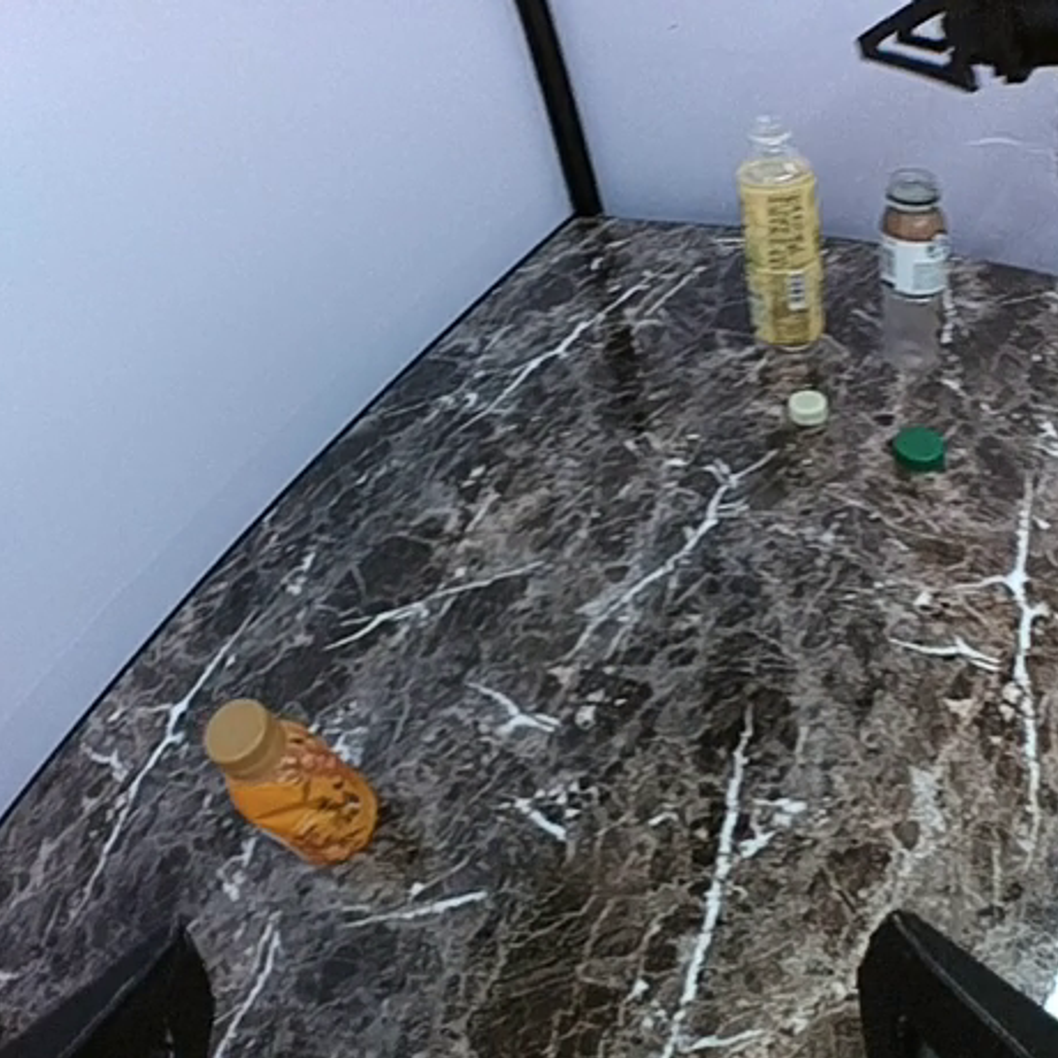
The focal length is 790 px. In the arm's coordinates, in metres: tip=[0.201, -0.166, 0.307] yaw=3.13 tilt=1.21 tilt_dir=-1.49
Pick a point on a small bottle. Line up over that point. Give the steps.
Small bottle: at (290, 783)
Going straight down, the gripper lands: below the image
Error right in the image ≈ -0.182 m
Error up in the image ≈ 0.162 m
Image right, in the arm's axes = (cos(yaw), sin(yaw)) = (cos(3.13), sin(3.13)) = (-1.000, 0.012)
Image up, in the arm's axes = (-sin(yaw), cos(yaw)) = (-0.012, -1.000)
Move = error right × image right + error up × image up = -0.182 × (-1.000, 0.012) + 0.162 × (-0.012, -1.000) = (0.180, -0.164) m
New position = tip + move = (0.201, -0.166) + (0.180, -0.164) = (0.381, -0.330) m
Distance to move = √(0.180² + (-0.164)²) = 0.244 m
Lined up before moving (within 0.02 m)? 0.244 ≥ 0.02, so no
